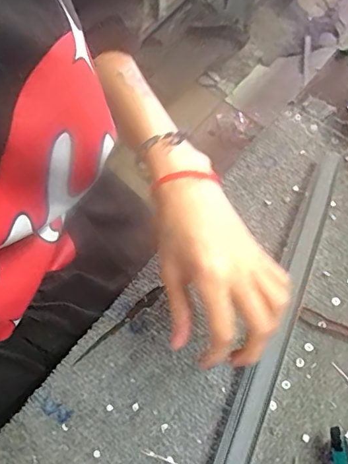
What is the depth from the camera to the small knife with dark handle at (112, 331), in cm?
41.1
